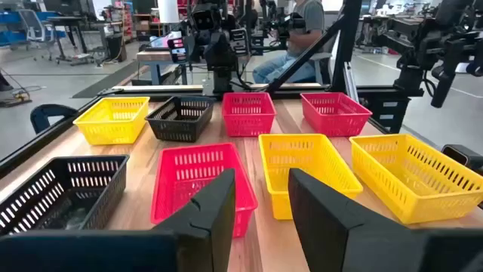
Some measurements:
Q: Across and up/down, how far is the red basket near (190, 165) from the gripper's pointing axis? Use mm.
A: 95 left, 116 down
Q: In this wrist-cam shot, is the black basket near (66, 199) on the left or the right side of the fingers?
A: left
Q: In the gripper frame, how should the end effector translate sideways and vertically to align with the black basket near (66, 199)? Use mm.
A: 266 left, 144 down
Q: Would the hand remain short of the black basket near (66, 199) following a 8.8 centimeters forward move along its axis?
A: yep
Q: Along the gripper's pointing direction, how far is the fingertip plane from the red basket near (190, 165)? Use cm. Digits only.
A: 25.2
